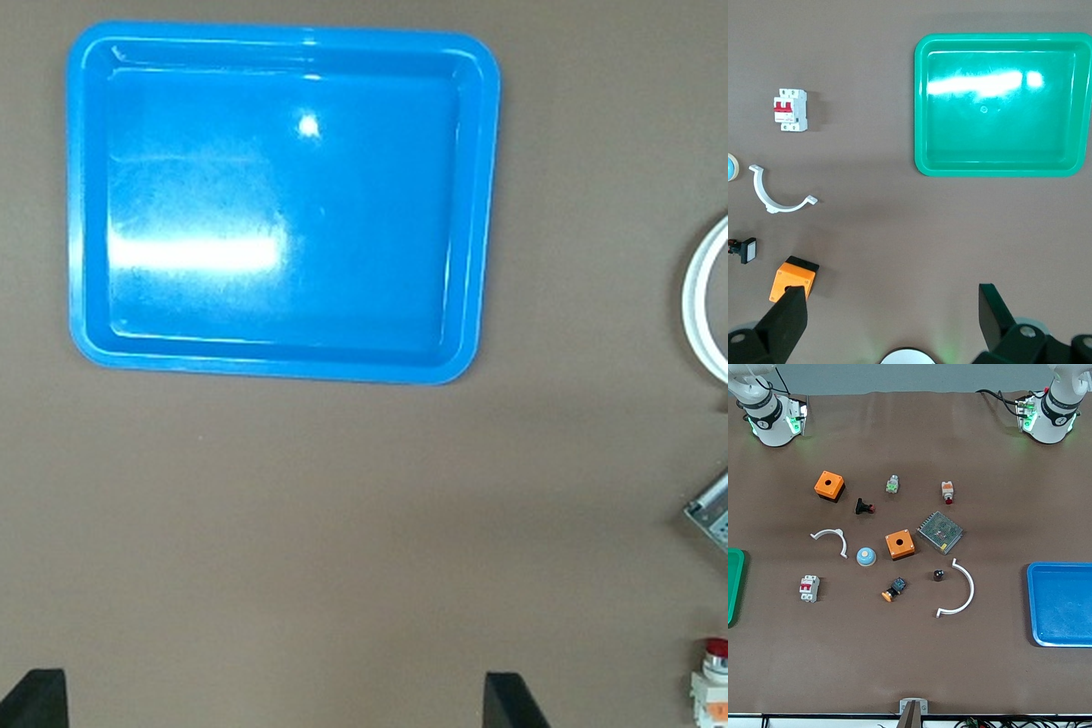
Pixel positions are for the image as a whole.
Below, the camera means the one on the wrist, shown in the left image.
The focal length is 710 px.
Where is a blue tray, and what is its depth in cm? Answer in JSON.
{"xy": [278, 35], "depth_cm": 53.0}
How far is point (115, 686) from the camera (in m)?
0.667
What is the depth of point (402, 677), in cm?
65.5
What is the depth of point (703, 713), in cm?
62.8
